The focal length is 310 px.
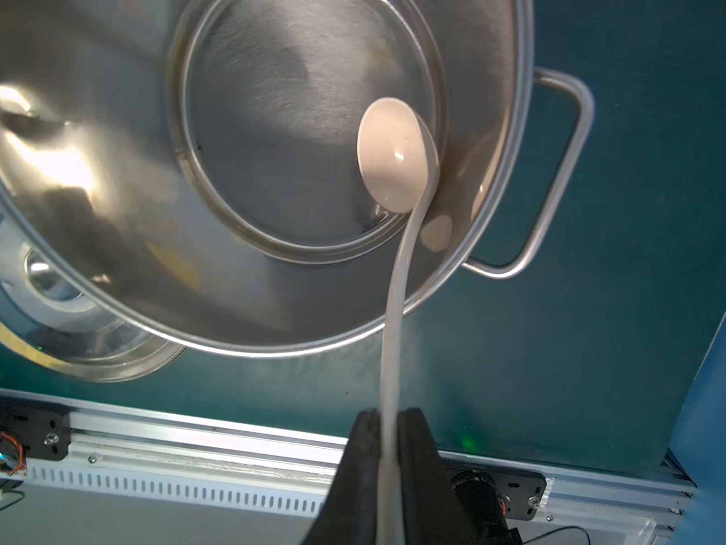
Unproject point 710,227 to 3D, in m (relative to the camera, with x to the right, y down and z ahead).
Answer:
(0.396, -0.047, 0.321)

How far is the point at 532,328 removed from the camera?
1.176ft

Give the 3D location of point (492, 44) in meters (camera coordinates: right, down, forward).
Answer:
(0.073, -0.118, 0.161)

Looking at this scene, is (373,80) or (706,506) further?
(706,506)

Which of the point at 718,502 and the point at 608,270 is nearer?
the point at 608,270

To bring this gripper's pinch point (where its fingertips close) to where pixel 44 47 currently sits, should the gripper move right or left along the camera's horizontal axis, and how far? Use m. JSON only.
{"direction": "left", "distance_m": 0.184}

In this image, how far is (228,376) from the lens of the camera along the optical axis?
38.2 cm

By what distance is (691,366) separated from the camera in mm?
370

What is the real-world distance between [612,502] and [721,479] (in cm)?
13.2

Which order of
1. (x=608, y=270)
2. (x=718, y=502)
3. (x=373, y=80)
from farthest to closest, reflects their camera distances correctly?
1. (x=718, y=502)
2. (x=608, y=270)
3. (x=373, y=80)

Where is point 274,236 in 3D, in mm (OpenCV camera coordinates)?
(-92, -36, 326)

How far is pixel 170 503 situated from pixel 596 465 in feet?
1.89

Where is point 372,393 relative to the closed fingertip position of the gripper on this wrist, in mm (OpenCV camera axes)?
(7, 93, 289)

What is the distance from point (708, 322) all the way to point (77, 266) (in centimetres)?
60.6

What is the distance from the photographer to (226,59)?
0.930 feet

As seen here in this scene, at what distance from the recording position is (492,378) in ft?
1.24

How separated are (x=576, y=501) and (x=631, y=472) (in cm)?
8.5

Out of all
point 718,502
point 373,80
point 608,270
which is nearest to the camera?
point 373,80

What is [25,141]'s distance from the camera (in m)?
0.17

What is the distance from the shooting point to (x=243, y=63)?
0.28 metres

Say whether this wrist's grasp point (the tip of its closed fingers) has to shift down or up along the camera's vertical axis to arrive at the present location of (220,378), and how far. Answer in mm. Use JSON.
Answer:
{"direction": "down", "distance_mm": 71}

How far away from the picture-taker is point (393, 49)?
27.8 centimetres

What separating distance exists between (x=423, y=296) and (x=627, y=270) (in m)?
0.32

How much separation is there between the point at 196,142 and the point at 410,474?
1.096 ft

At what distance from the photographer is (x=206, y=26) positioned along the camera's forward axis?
0.27m

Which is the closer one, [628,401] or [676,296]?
[676,296]

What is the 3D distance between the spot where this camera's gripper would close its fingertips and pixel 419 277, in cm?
9.4
